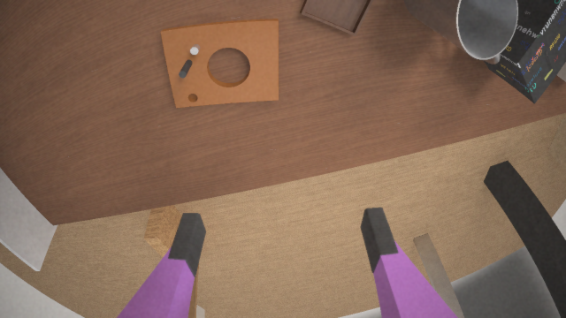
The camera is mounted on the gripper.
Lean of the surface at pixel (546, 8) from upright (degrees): 0
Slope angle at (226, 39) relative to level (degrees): 0
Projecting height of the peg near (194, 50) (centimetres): 1
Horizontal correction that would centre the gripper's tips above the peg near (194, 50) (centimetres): 7
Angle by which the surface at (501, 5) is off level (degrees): 87
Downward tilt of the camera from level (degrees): 49
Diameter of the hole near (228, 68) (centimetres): 5
